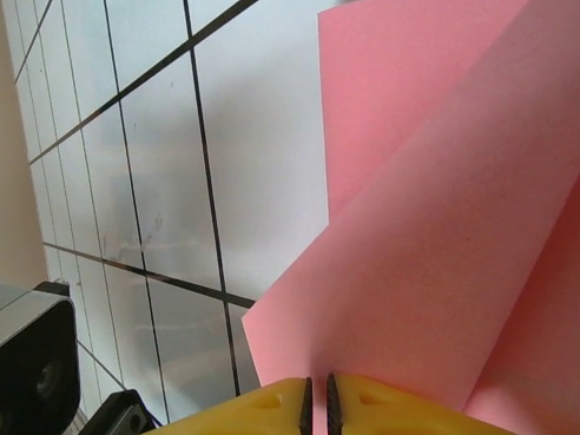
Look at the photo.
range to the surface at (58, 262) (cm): 53
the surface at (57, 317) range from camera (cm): 13
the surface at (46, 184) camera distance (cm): 51
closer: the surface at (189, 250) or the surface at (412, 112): surface at (412, 112)
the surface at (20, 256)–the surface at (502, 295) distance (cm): 67
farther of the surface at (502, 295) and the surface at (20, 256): surface at (20, 256)
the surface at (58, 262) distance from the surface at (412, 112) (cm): 52
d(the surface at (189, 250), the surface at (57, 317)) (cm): 9
